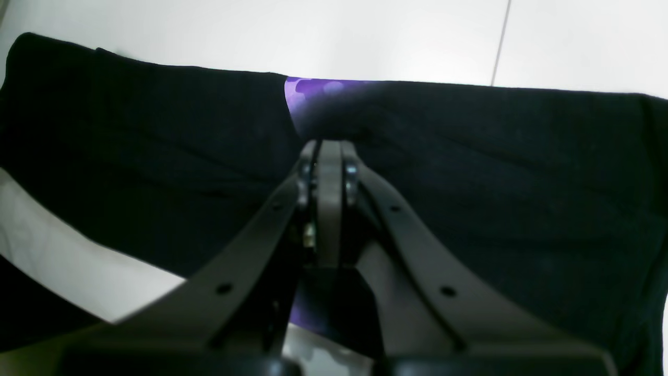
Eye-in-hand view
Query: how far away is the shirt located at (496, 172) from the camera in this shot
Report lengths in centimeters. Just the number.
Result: 18.3
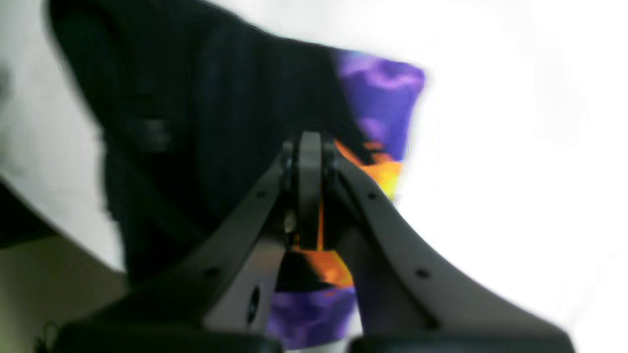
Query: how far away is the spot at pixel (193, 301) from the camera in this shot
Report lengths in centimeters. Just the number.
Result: 5.0
